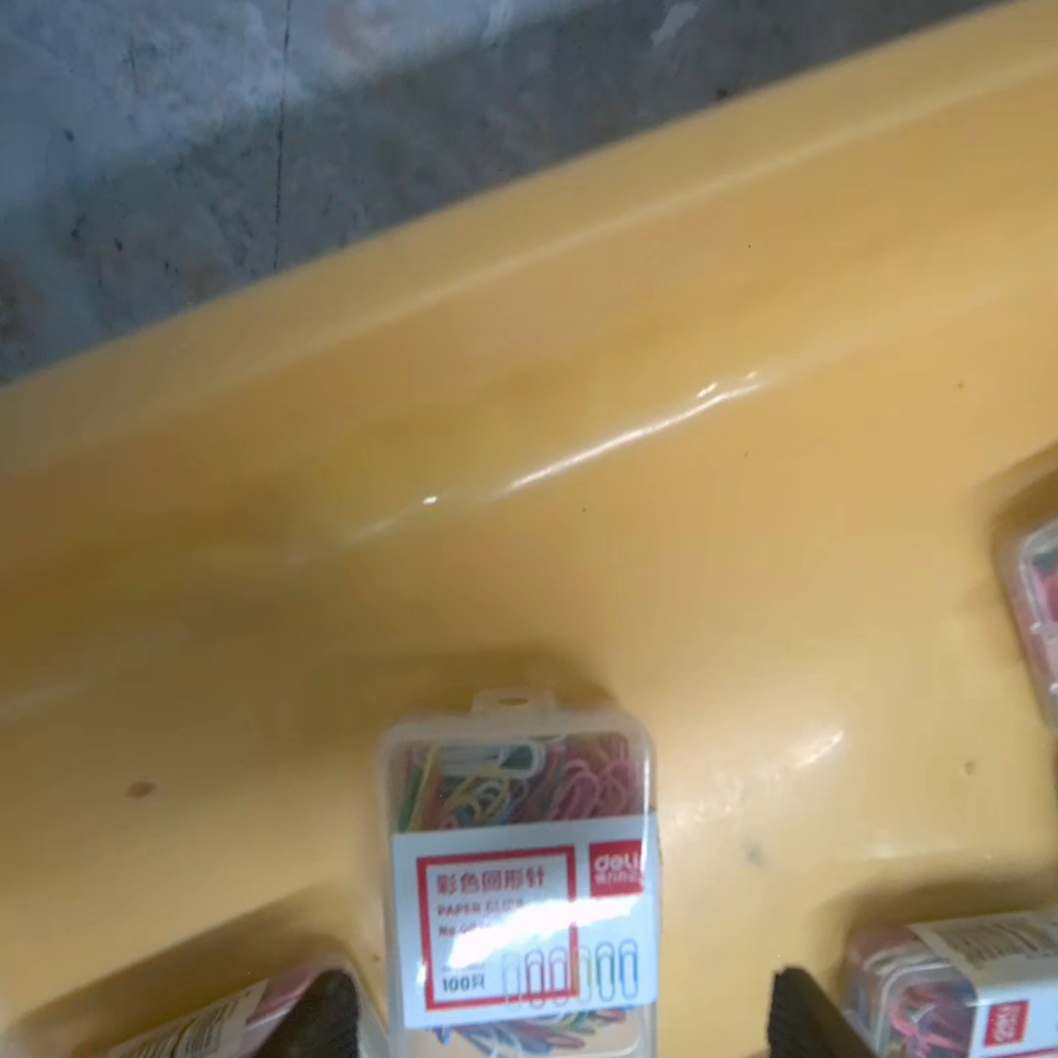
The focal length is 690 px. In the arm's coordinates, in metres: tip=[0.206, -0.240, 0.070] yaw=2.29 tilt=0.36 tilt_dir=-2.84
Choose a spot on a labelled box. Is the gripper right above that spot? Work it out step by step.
Labelled box: at (522, 819)
Going straight down, the gripper lands at: (538, 889)
Error right in the picture ≈ -0.003 m
Error up in the picture ≈ 0.010 m
Picture right, in the arm's axes = (cos(yaw), sin(yaw)) = (cos(2.29), sin(2.29)) = (-0.659, 0.752)
Picture up, in the arm's axes = (-sin(yaw), cos(yaw)) = (-0.752, -0.659)
Move = error right × picture right + error up × picture up = -0.003 × (-0.659, 0.752) + 0.010 × (-0.752, -0.659) = (-0.006, -0.009) m
New position = tip + move = (0.206, -0.240) + (-0.006, -0.009) = (0.200, -0.249) m
Length of the move = √((-0.006)² + (-0.009)²) = 0.011 m
Lined up (within 0.02 m)? 0.011 < 0.02, so yes
